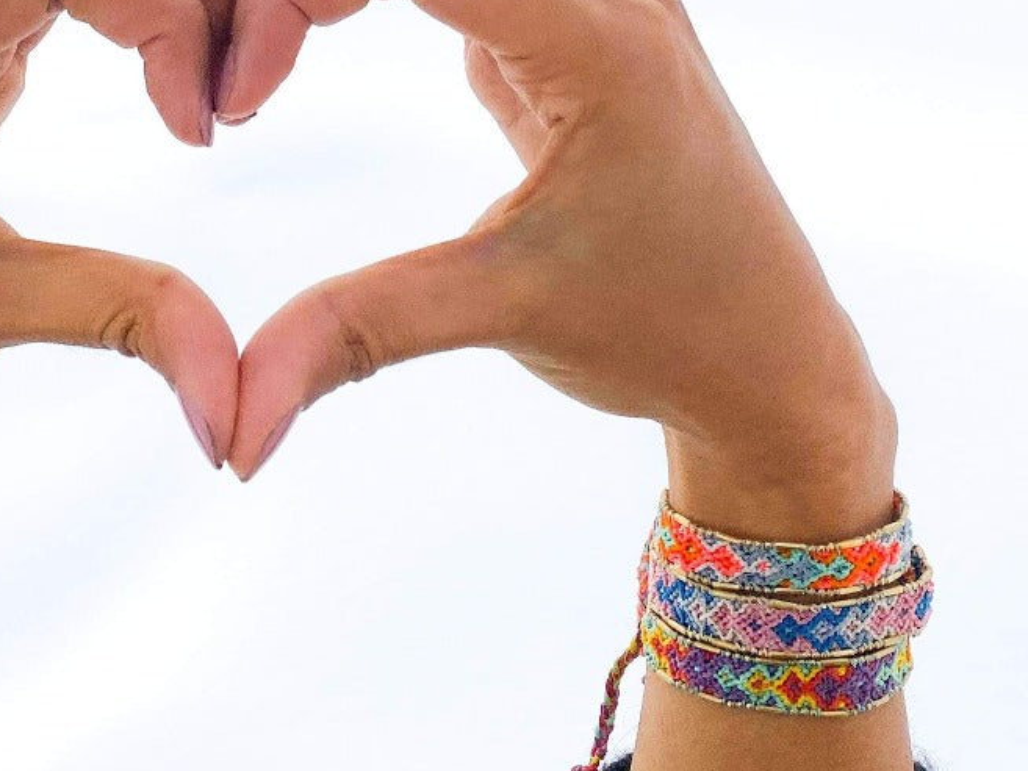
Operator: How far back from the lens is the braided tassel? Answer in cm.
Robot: Approximately 51.3 cm.
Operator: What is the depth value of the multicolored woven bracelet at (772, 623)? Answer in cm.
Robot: Around 46.2 cm.
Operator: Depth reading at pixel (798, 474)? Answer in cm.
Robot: The camera is 46.3 cm from pixel (798, 474).
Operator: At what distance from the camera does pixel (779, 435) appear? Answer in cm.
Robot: Roughly 45.6 cm.
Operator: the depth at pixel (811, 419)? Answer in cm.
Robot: Close to 45.6 cm.
